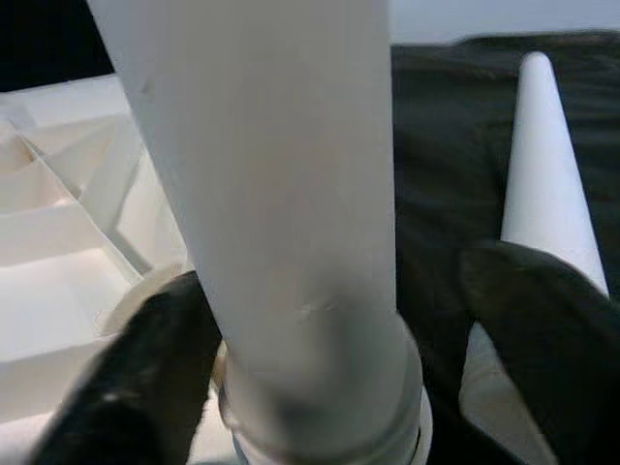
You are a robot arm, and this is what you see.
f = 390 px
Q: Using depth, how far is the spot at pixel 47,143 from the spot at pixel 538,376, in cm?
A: 46.7 centimetres
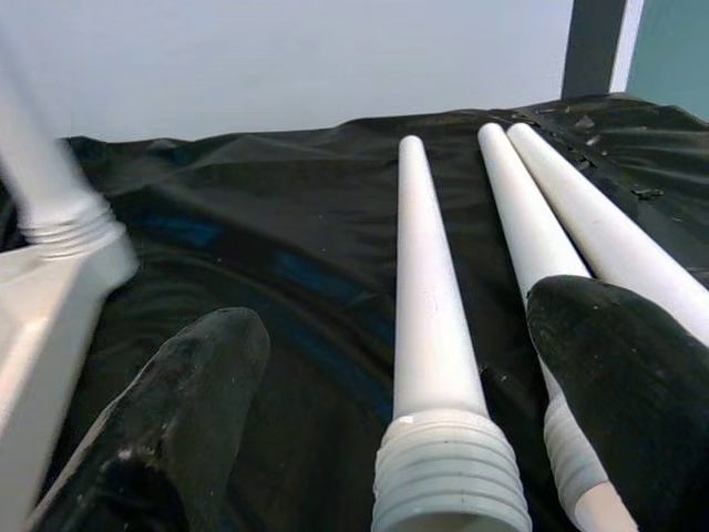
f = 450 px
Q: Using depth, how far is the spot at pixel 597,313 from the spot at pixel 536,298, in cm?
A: 1.9 centimetres
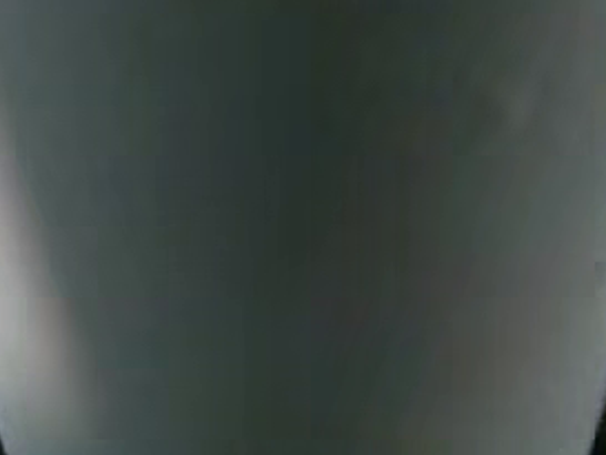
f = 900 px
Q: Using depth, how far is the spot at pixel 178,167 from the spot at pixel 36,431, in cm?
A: 2.2 centimetres
